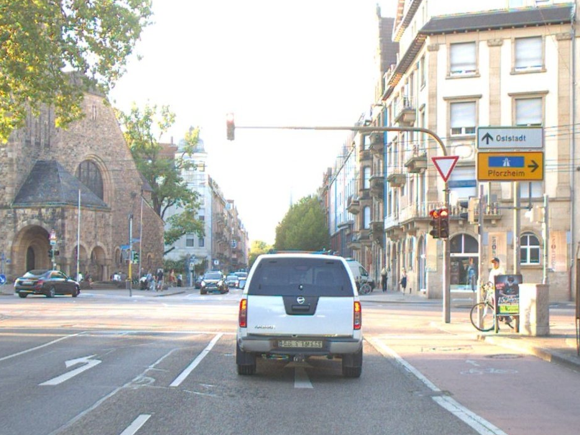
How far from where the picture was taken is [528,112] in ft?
193

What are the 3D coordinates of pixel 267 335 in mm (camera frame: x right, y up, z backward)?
(-314, -1584, -14103)

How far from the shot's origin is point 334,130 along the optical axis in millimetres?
30256

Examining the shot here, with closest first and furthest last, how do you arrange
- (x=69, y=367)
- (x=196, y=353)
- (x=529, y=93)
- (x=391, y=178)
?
1. (x=69, y=367)
2. (x=196, y=353)
3. (x=529, y=93)
4. (x=391, y=178)

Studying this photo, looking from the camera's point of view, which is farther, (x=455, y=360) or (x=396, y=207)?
(x=396, y=207)

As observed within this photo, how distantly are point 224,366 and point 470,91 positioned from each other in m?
46.5

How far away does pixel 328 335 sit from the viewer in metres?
14.1

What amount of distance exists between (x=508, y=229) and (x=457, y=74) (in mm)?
9501

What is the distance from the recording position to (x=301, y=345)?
46.1 ft

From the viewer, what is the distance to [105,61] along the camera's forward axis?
29.9 metres

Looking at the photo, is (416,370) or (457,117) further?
(457,117)

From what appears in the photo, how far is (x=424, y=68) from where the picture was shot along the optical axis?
212 feet

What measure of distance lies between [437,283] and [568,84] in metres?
13.4

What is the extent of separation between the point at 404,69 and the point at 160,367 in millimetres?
57223

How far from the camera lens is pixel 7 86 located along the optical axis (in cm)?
3496

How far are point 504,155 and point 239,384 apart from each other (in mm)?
10868

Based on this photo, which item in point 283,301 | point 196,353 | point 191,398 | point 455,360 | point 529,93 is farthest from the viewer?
point 529,93

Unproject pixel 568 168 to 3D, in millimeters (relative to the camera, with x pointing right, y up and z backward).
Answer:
(15995, 2671, -57419)

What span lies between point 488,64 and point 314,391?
49280 mm

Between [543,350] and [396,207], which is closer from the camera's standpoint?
[543,350]

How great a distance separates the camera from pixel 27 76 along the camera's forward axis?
108ft

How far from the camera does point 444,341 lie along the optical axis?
844 inches

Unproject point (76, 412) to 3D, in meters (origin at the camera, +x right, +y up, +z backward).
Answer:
(-2.28, -1.99, -10.74)
